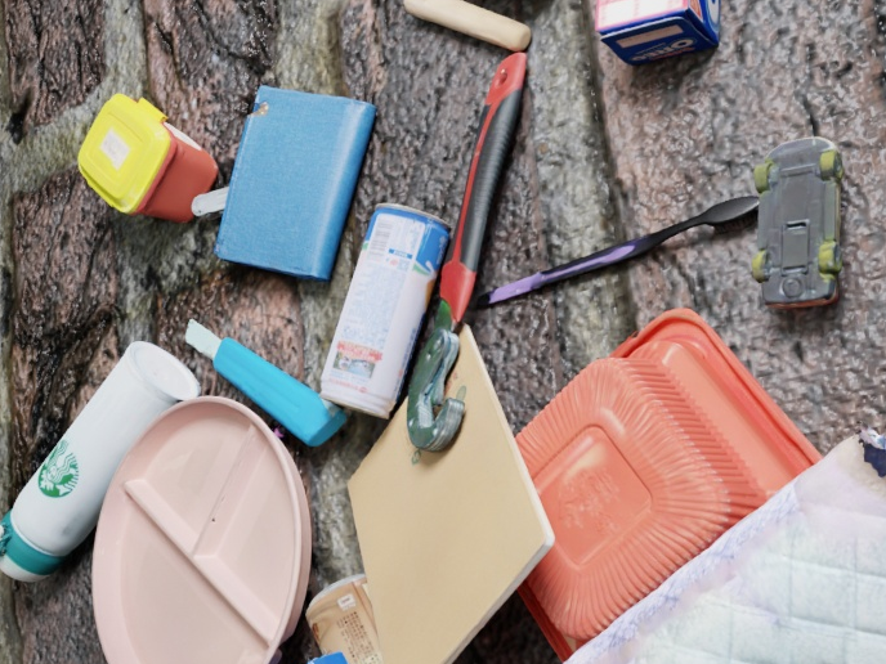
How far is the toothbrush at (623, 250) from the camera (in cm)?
70.9
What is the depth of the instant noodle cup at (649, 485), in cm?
64.5
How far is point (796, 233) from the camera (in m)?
0.607
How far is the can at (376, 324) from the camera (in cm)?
78.1
